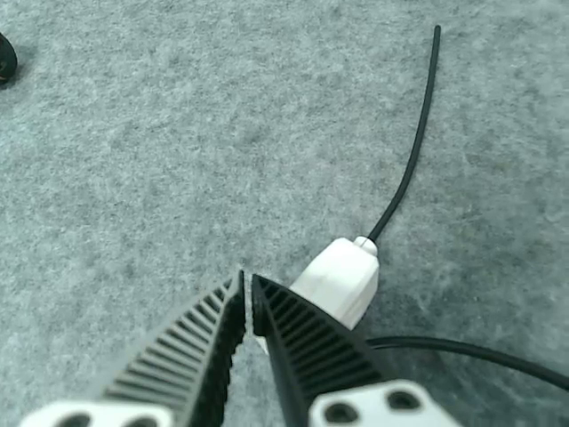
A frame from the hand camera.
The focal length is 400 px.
**What's the depth to the point at (232,80)? Measure in centimeters.**
24.5 cm

**How far are the point at (111,164) and the point at (123,390) from each other? Measure in centimeters.**
17.4 cm

**What is the Euclidean distance between the point at (166,156) and the point at (220,257)? Measure in centimeters.**
6.9 cm

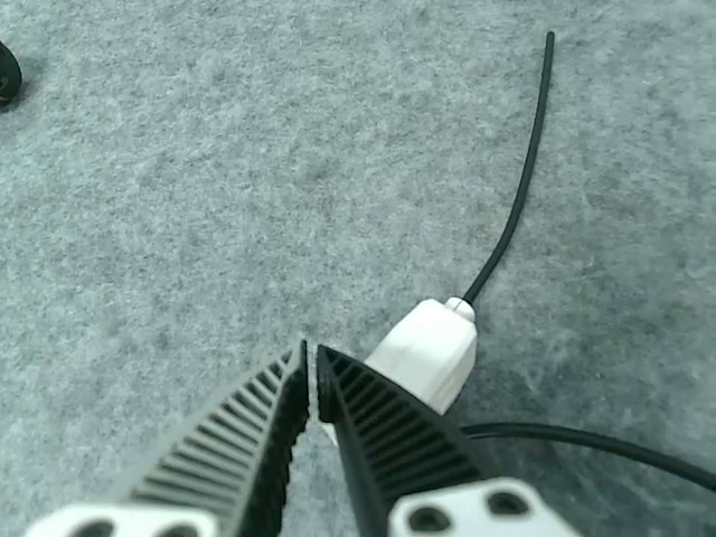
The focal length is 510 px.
**What's the depth to the point at (534,134)? Measure in centimeters.**
22.8 cm

**How far are the point at (380,166) and the point at (449,482) from each other? Measure in centimeters.**
16.8 cm

**What is the Euclidean distance between the point at (545,160) and the point at (154,308)? Measure in centimeters.**
18.3 cm

